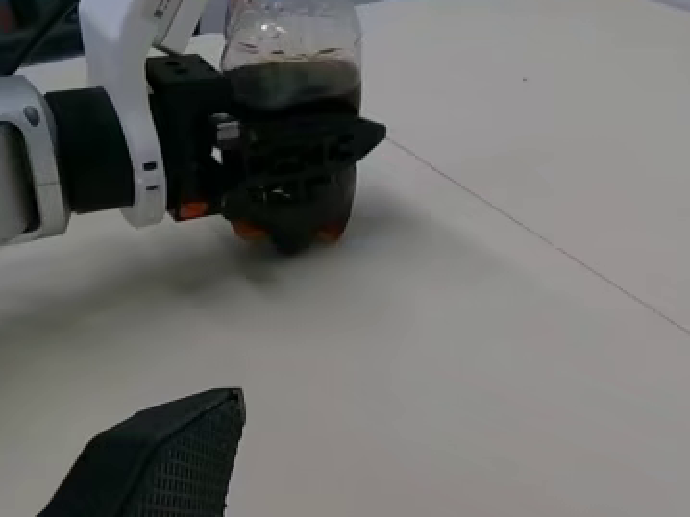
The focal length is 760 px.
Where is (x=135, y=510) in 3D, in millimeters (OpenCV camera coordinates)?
(-19, 23, 68)

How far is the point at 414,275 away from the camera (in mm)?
341

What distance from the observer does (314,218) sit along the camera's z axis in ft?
1.140

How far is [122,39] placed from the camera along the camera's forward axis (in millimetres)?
273

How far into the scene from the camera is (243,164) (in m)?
0.316

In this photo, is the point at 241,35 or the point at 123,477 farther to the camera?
the point at 241,35

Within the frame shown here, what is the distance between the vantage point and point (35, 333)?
314 millimetres

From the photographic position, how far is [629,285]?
332mm

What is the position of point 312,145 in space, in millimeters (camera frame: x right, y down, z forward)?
(-13, -47, 326)

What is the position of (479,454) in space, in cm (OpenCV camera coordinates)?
(4.5, 6.6, 24.9)

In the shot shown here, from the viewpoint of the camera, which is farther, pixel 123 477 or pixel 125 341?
pixel 125 341

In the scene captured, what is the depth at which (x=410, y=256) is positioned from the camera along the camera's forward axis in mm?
356

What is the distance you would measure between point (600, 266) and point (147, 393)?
0.678ft

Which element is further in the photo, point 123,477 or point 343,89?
point 343,89

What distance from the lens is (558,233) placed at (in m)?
0.372

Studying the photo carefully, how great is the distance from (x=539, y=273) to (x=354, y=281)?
8.4cm

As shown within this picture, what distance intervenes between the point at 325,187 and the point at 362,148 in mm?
23

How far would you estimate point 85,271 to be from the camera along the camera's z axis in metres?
0.350

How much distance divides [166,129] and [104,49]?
3.5cm

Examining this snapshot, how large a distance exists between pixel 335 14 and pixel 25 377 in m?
0.188

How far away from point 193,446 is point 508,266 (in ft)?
0.915
